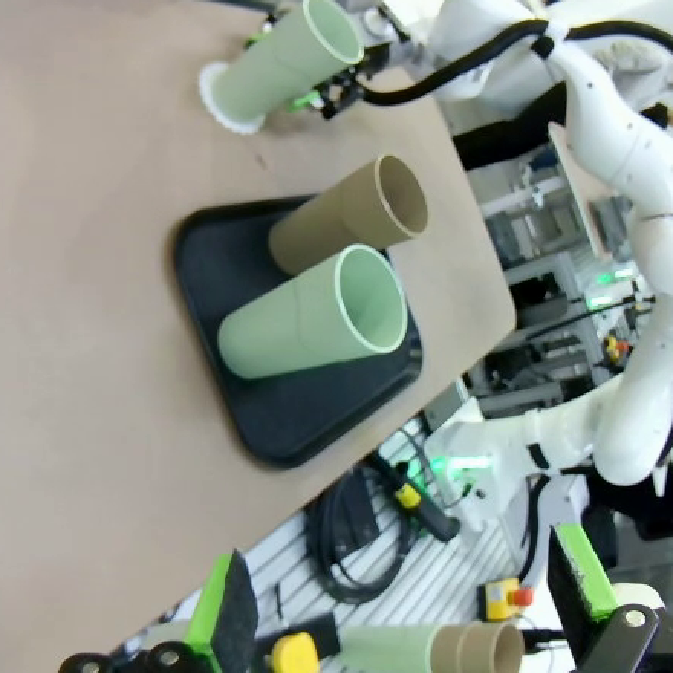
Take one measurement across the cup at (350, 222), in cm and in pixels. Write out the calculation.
Physical span ≈ 16.8 cm
Edges: (278, 263), (418, 185)
Span in the image = √((418 - 278)² + (263 - 185)²) = 160 px
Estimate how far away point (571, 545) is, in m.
0.11
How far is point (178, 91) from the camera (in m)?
0.53
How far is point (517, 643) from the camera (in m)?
0.61
